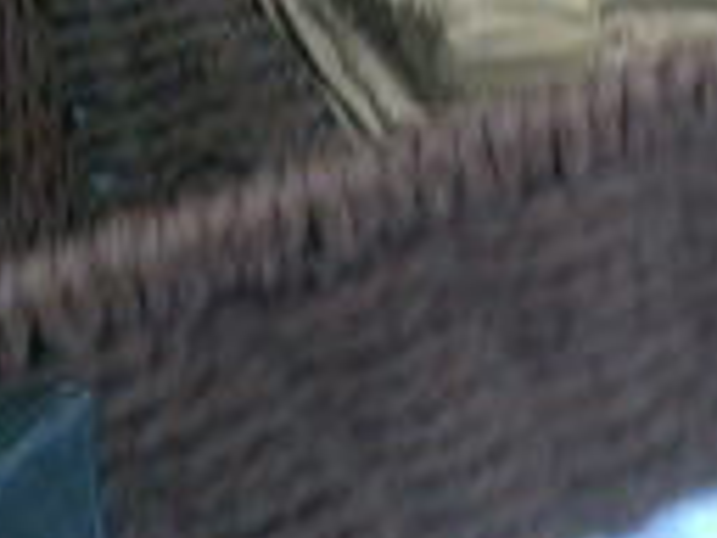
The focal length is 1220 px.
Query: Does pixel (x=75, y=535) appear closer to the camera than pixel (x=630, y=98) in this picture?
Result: Yes
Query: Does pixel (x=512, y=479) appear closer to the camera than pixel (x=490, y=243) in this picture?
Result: No
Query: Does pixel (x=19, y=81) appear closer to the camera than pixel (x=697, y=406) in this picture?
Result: No
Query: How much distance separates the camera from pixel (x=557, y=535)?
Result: About 213 mm
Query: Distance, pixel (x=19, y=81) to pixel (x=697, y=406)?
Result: About 162 mm
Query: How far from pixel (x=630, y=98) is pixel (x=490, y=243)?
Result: About 24 mm
